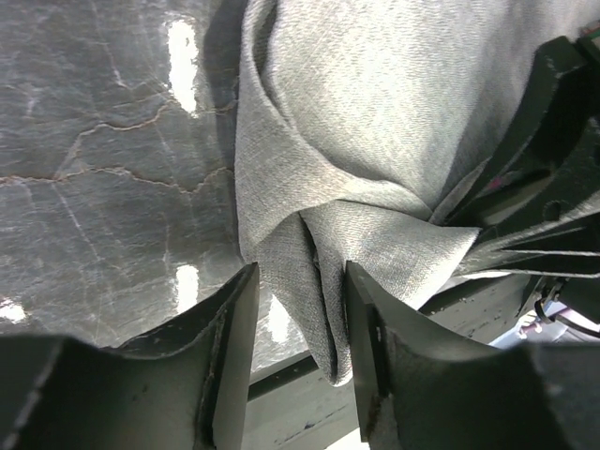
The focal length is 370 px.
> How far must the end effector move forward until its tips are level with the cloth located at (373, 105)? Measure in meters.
Close to 0.055 m.
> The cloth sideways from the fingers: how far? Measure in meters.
Maybe 0.030 m to the right.
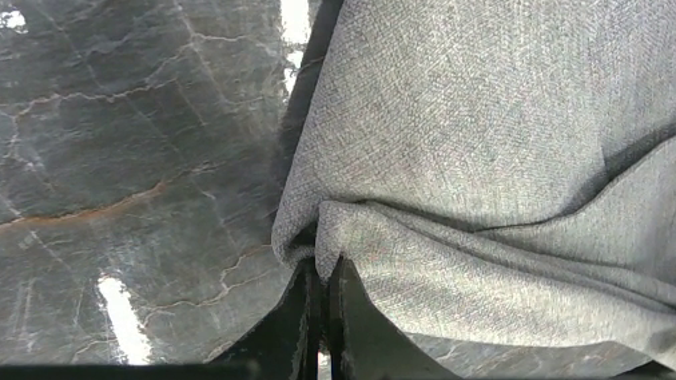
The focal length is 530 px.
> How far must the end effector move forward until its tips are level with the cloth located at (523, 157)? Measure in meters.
Close to 0.038 m.
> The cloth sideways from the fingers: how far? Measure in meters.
Maybe 0.062 m to the right.
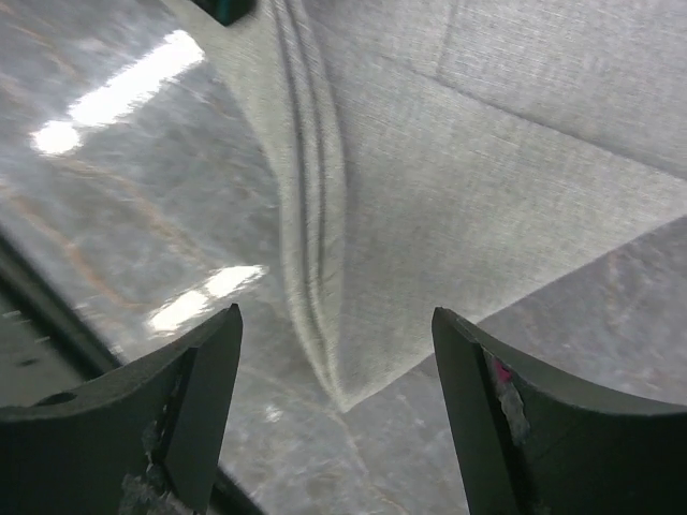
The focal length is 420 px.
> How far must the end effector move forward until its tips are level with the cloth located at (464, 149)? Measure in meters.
Close to 0.088 m.
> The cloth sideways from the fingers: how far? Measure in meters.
Maybe 0.061 m to the right.
